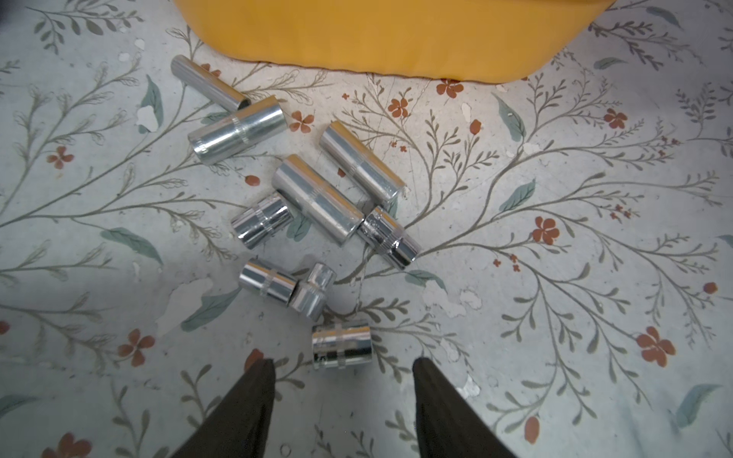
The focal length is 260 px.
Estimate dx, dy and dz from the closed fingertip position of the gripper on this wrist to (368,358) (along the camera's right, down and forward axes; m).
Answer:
(0.009, 0.003, 0.017)

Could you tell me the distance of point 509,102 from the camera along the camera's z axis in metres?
0.157

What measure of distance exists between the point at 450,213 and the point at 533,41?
0.086m

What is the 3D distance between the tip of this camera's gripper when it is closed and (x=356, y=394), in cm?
2.8

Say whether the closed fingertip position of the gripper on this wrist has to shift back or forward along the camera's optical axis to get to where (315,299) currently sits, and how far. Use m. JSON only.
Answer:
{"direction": "forward", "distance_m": 0.023}

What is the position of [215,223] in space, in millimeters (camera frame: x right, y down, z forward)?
(-67, -1, 130)

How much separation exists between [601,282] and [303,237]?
16.1 cm

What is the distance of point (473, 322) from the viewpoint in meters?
0.127

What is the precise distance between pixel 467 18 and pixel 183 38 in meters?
0.159

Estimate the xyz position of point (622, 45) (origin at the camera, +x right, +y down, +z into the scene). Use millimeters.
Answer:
(183, -113, 171)

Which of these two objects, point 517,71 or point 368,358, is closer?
point 368,358

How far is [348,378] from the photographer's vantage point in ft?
0.381

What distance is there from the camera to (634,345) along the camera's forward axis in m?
0.131

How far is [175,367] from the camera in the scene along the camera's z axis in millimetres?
114

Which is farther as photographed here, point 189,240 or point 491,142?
point 491,142

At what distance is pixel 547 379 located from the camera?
124 millimetres

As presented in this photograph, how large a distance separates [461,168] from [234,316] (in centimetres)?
13.9

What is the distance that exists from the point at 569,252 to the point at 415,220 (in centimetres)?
8.7

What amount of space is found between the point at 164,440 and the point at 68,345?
0.192ft

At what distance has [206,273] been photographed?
0.124 metres

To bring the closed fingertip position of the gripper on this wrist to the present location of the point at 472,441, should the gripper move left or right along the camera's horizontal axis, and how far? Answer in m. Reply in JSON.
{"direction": "right", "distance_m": 0.028}

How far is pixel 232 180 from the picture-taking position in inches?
5.34

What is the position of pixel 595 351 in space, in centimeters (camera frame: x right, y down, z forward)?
(12.4, 5.9, 12.9)

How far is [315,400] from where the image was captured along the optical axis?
113 millimetres
